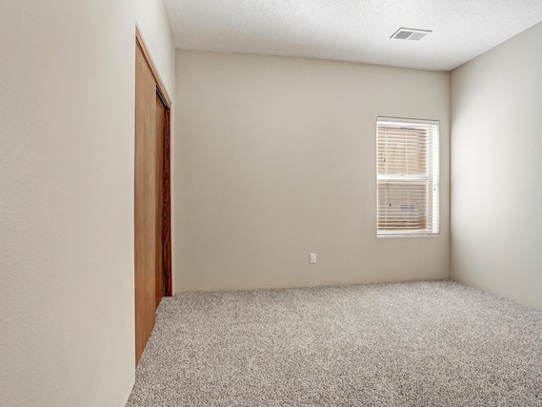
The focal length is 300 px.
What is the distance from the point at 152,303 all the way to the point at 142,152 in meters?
1.20

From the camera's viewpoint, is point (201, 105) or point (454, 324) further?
point (201, 105)

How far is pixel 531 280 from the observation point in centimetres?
305

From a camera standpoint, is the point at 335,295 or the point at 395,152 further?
the point at 395,152

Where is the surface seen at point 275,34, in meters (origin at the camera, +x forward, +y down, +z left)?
(3.10, -1.72, -0.05)

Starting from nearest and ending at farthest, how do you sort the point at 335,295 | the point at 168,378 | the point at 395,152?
1. the point at 168,378
2. the point at 335,295
3. the point at 395,152

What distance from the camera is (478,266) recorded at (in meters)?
3.60

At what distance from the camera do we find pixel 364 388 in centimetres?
166

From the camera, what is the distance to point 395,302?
309 cm

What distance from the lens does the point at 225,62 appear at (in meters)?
3.42

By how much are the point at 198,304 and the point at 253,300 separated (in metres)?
0.55

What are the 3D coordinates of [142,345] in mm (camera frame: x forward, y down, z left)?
(1991, 948, 861)

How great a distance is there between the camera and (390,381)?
1723 millimetres

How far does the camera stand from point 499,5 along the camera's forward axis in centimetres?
268

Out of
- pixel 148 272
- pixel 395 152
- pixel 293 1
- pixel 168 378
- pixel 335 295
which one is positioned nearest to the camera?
pixel 168 378

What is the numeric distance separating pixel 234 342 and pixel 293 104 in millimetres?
2632

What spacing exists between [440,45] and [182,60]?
9.27ft

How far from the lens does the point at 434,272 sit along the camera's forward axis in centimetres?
397

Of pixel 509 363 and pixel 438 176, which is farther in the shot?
pixel 438 176

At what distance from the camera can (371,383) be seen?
1702 millimetres

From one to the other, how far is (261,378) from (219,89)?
2.88 metres

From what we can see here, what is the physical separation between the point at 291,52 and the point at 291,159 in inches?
47.7

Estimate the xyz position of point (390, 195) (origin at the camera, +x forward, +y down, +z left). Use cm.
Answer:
(390, -10, -151)
